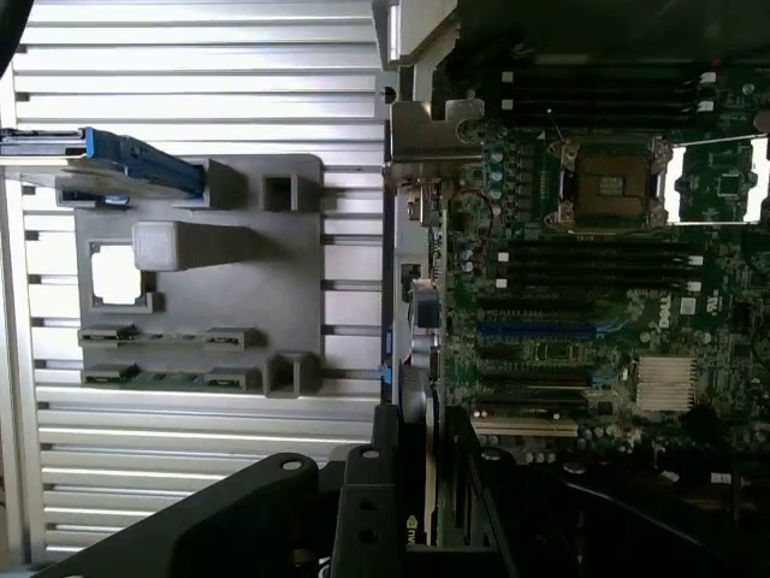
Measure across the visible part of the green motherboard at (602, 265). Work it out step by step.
Actual span ≈ 26.3 cm
Edge pixels: (602, 128), (602, 452)
Span in pixels = 452 − 128 = 324 px
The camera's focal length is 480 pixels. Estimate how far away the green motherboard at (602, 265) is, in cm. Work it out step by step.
Distance from the camera = focal length × actual span / span in pixels = 480 × 26.3 / 324 = 39.0 cm
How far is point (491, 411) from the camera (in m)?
0.40
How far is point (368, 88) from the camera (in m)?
0.40
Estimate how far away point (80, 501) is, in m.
0.45
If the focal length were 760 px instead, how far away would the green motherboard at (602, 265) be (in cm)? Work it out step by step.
Distance from the camera = focal length × actual span / span in pixels = 760 × 26.3 / 324 = 61.7 cm
